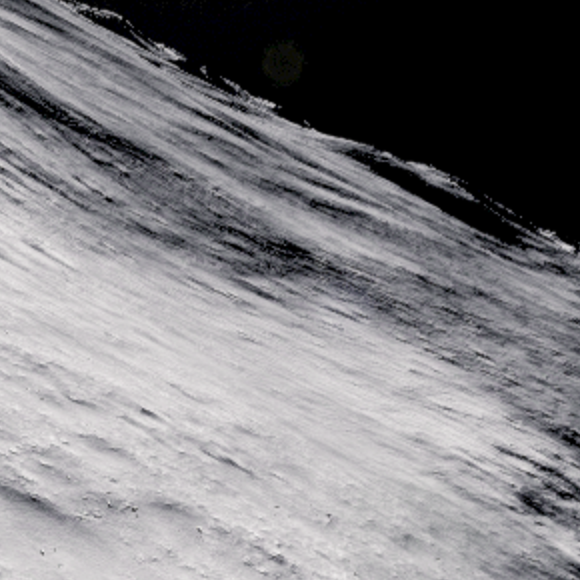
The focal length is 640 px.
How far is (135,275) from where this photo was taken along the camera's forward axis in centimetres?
2259

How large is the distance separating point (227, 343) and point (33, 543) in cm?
1434

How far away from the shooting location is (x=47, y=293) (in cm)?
1377

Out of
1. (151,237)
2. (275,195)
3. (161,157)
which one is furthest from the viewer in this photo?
(275,195)

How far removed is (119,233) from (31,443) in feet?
70.2

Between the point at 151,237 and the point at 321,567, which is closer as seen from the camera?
the point at 321,567

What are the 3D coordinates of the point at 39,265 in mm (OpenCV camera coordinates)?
(-6189, -751, 16188)

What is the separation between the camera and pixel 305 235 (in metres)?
50.8

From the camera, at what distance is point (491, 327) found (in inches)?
2074

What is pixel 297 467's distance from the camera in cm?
1161

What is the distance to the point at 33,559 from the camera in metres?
5.36

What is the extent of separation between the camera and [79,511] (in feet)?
21.0

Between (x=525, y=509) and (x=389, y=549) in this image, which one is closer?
(x=389, y=549)

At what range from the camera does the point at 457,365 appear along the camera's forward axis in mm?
36447

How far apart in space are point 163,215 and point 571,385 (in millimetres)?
30633

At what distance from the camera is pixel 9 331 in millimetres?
10007

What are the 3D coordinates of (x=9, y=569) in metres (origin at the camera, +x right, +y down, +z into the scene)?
(-1.99, 1.91, 5.09)

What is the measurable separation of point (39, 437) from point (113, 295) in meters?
11.0

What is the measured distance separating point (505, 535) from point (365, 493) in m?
5.03

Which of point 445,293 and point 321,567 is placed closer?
point 321,567

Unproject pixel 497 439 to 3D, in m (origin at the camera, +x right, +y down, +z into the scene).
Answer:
(8.00, 5.45, 25.94)

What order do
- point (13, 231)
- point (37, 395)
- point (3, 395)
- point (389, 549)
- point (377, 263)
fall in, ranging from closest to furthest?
point (3, 395) < point (37, 395) < point (389, 549) < point (13, 231) < point (377, 263)

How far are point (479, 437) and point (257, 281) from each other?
13370 millimetres
